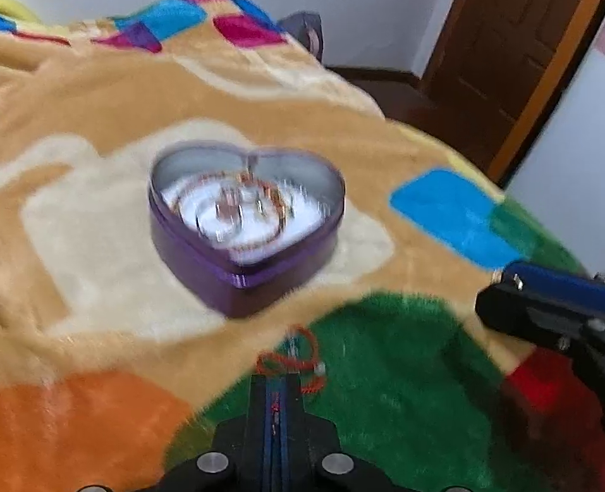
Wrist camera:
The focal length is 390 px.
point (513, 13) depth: 1.4 meters
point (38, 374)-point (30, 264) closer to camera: Point (38, 374)
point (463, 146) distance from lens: 1.8 meters
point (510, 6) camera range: 1.4 meters
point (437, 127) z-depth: 1.8 meters
